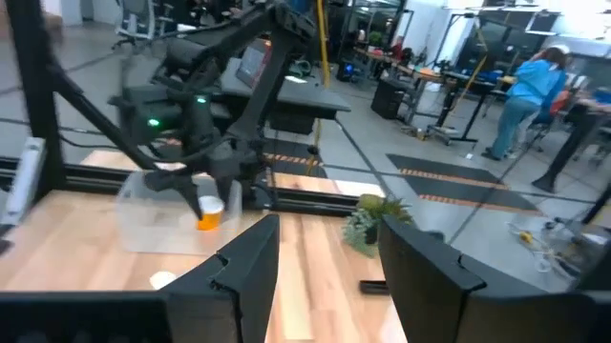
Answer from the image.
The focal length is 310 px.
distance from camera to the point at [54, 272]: 441 mm
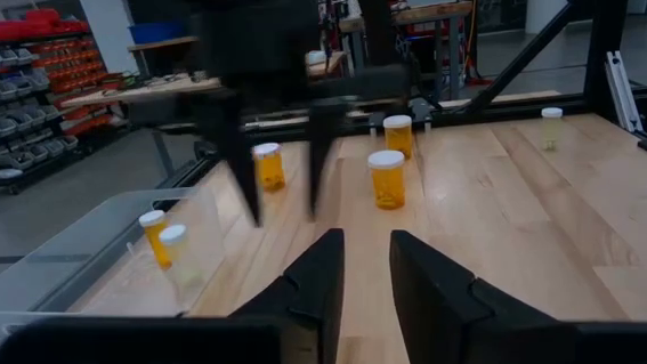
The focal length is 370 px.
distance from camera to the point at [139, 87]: 2573 mm
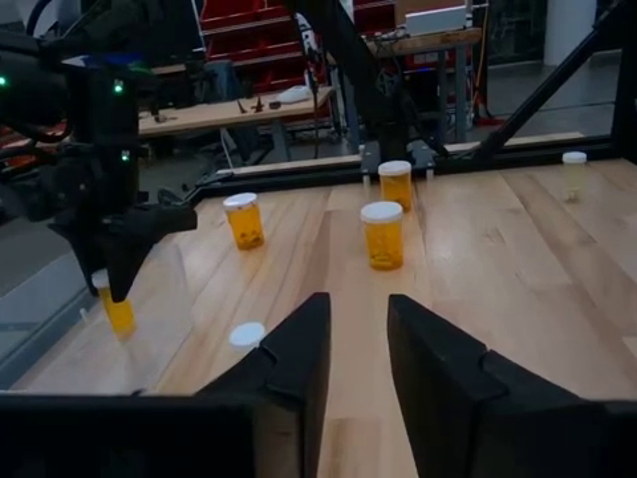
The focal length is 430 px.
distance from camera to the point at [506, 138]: 710 mm
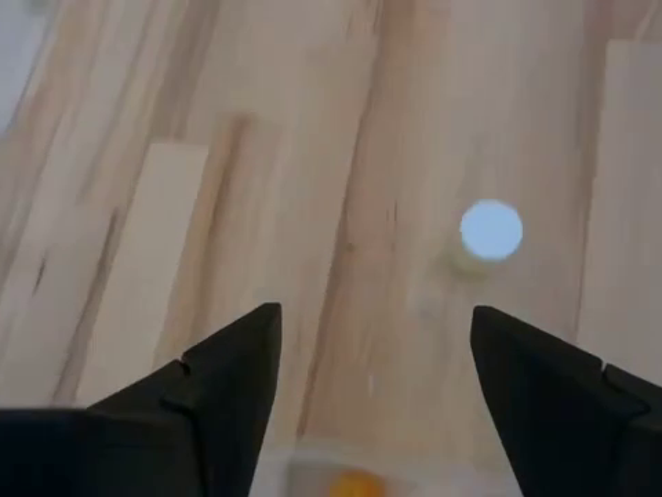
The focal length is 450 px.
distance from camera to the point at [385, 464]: 235 mm
